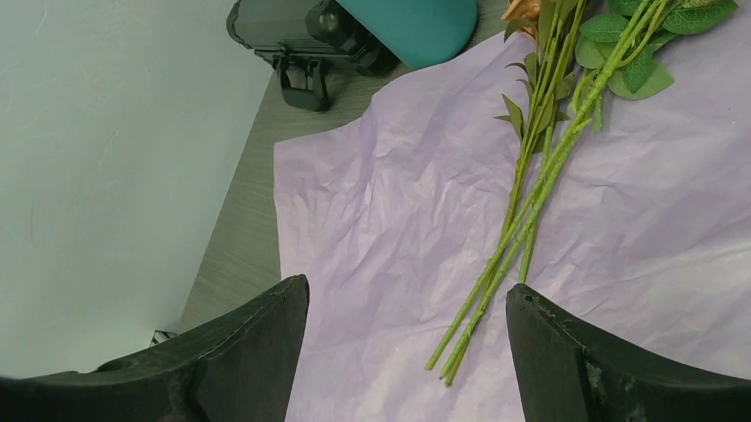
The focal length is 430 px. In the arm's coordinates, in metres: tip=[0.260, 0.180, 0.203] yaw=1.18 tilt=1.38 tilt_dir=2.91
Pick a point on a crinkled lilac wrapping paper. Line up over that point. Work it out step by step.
Crinkled lilac wrapping paper: at (686, 247)
Where the gripper would land: (597, 361)
Gap right in the image ≈ 0.066 m
Gap up in the image ≈ 0.057 m
Image right, in the arm's axes = (cos(yaw), sin(yaw)) = (cos(1.18), sin(1.18)) = (0.381, 0.925)
Image up, in the arm's axes = (-sin(yaw), cos(yaw)) = (-0.925, 0.381)
Move = gap right × image right + gap up × image up = 0.066 × (0.381, 0.925) + 0.057 × (-0.925, 0.381) = (-0.028, 0.083) m
Goal = tip + move = (0.260, 0.180) + (-0.028, 0.083) = (0.232, 0.263) m
Length of the move = √((-0.028)² + 0.083²) = 0.088 m
Already lined up (within 0.02 m)? 0.088 ≥ 0.02, so no
